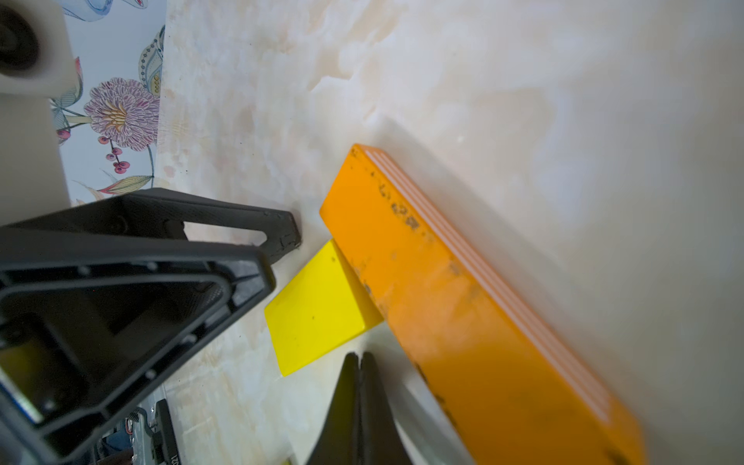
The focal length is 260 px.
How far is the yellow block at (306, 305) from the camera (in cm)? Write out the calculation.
Real size ≈ 2.9 cm
Opposite edges: (291, 280), (333, 348)
Size in pixels = √((333 - 291)² + (348 - 280)²) = 80 px
Depth = focal length · real size / size in pixels = 260 · 2.9 / 80 = 9.4 cm
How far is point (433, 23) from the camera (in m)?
0.07
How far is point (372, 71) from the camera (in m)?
0.09
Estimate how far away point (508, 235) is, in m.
0.06
